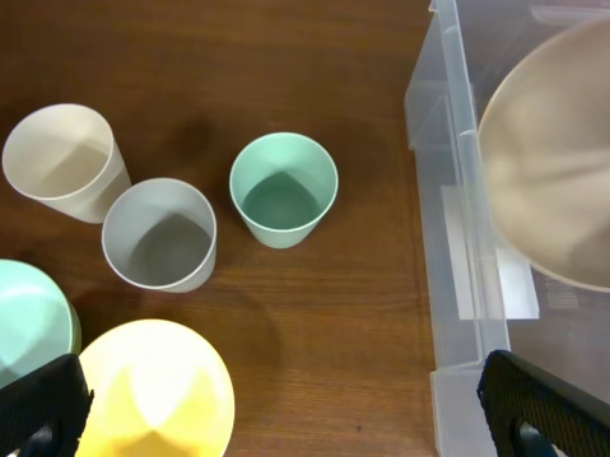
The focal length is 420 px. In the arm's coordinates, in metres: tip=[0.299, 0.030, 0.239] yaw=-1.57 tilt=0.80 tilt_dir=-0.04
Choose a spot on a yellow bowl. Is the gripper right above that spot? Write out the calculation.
Yellow bowl: at (156, 373)
Spot straight below the gripper: (274, 376)
Offset right in the image ≈ -0.094 m
Offset up in the image ≈ 0.000 m
Image right, in the arm's axes = (cos(yaw), sin(yaw)) = (cos(-1.57), sin(-1.57)) = (0.001, -1.000)
Image up, in the arm's axes = (-sin(yaw), cos(yaw)) = (1.000, 0.001)
Move = offset right × image right + offset up × image up = -0.094 × (0.001, -1.000) + 0.000 × (1.000, 0.001) = (0.000, 0.094) m
Goal = tip + move = (0.299, 0.030) + (0.000, 0.094) = (0.299, 0.124) m
Distance to move = √(0.000² + 0.094²) = 0.094 m
Lined up (within 0.02 m)? 0.094 ≥ 0.02, so no
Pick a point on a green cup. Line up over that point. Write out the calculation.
Green cup: at (283, 169)
Spot straight below the gripper: (274, 376)
Offset right in the image ≈ 0.003 m
Offset up in the image ≈ 0.165 m
Image right, in the arm's axes = (cos(yaw), sin(yaw)) = (cos(-1.57), sin(-1.57)) = (0.001, -1.000)
Image up, in the arm's axes = (-sin(yaw), cos(yaw)) = (1.000, 0.001)
Move = offset right × image right + offset up × image up = 0.003 × (0.001, -1.000) + 0.165 × (1.000, 0.001) = (0.165, -0.003) m
Goal = tip + move = (0.299, 0.030) + (0.165, -0.003) = (0.464, 0.027) m
Distance to move = √(0.165² + (-0.003)²) = 0.165 m
Lined up before moving (within 0.02 m)? 0.165 ≥ 0.02, so no
